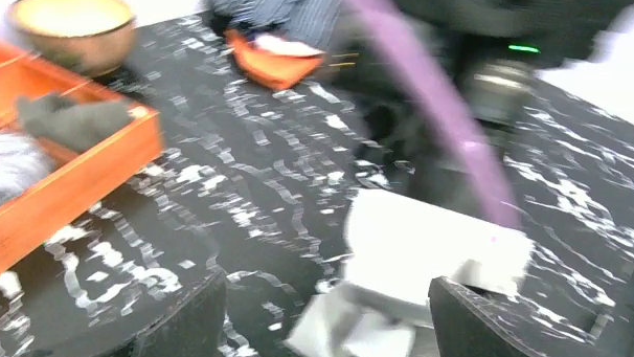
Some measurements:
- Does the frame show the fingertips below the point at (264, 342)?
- No
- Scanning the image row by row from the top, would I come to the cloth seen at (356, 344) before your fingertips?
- No
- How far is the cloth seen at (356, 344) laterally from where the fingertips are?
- 0.019 m to the right
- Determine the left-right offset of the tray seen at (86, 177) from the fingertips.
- 0.213 m to the left
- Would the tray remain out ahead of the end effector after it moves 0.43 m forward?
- No
